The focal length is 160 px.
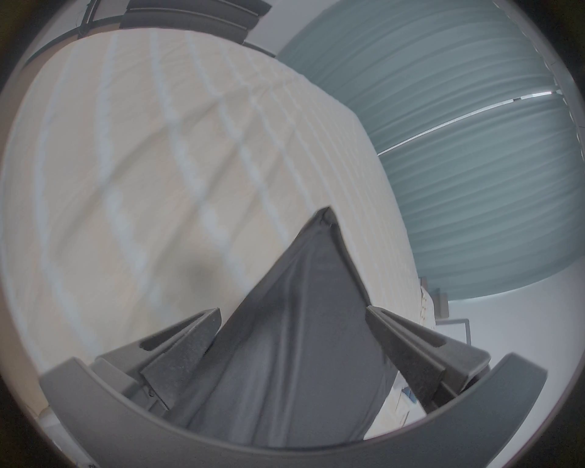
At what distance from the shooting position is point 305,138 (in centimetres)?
29.5

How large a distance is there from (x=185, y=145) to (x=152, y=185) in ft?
0.182

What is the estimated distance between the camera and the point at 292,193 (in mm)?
224

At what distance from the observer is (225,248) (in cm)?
14.3

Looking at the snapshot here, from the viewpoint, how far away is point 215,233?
0.139 meters

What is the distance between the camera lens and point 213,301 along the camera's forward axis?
0.405ft

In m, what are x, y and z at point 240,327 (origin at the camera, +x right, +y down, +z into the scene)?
(-0.047, 0.088, 0.130)

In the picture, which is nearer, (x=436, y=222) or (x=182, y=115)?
(x=182, y=115)

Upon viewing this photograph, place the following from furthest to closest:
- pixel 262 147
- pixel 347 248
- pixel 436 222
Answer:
pixel 436 222 → pixel 347 248 → pixel 262 147

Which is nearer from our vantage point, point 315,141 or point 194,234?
point 194,234

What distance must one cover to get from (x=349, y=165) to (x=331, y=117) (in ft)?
0.741

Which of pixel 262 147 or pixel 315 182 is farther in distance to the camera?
pixel 315 182

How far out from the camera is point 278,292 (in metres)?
0.168

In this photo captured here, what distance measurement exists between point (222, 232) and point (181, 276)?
0.054m

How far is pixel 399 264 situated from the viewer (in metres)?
0.611

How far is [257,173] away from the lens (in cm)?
18.8

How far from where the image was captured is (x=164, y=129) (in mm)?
115

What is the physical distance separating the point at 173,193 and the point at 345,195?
33.0 cm

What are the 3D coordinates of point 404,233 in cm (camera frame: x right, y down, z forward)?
(73.4, -0.2, 89.7)

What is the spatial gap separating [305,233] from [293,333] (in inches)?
5.02

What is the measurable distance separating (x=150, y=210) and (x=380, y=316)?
0.179m

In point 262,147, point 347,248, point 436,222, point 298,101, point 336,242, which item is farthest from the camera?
point 436,222

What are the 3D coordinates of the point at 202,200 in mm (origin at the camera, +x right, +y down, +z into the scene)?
(-84, -32, 136)
